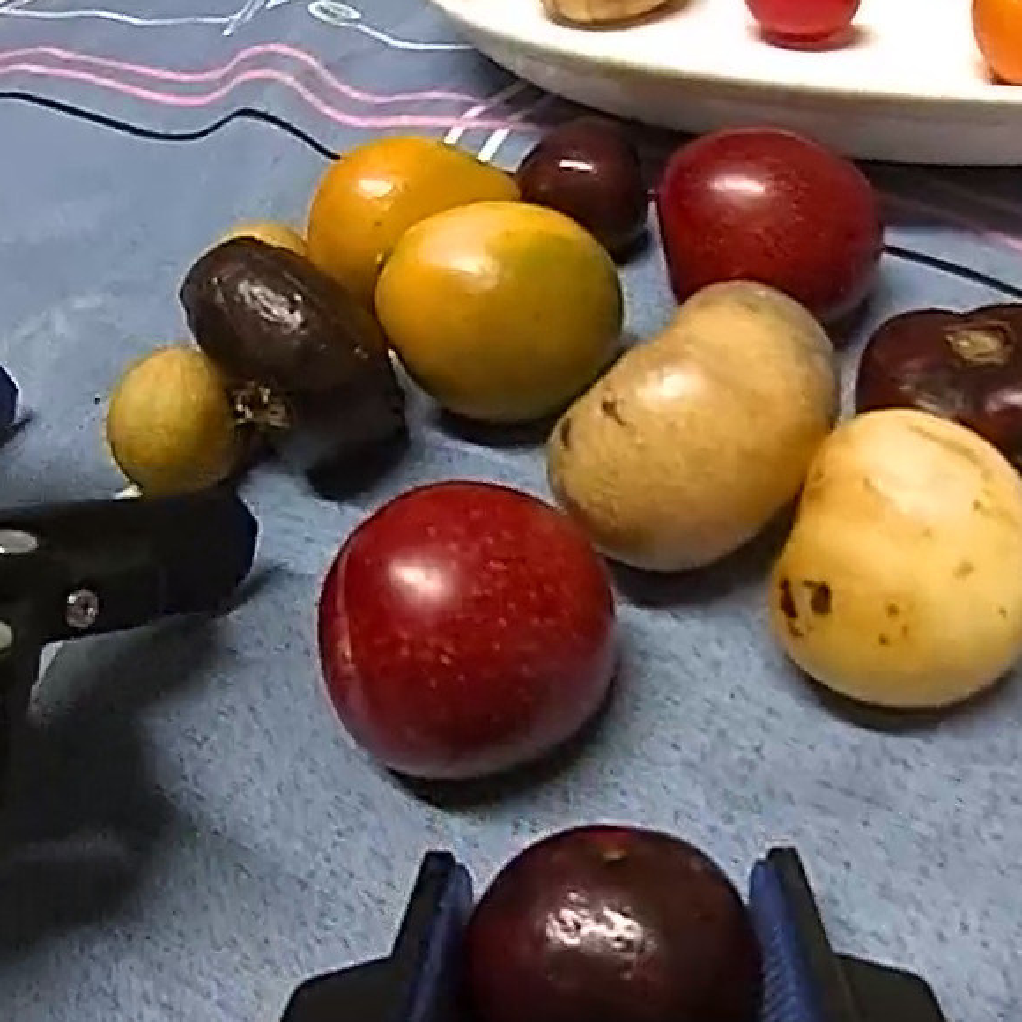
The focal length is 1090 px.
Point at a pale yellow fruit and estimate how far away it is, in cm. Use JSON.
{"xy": [910, 584], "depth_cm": 12.8}
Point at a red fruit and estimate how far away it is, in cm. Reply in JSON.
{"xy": [469, 599], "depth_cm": 12.4}
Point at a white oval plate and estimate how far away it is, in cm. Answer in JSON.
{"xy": [910, 90], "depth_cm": 18.4}
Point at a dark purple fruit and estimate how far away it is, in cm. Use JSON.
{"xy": [607, 950], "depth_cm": 10.5}
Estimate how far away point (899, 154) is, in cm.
20.7
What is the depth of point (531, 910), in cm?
10.8
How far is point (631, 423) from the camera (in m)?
0.140
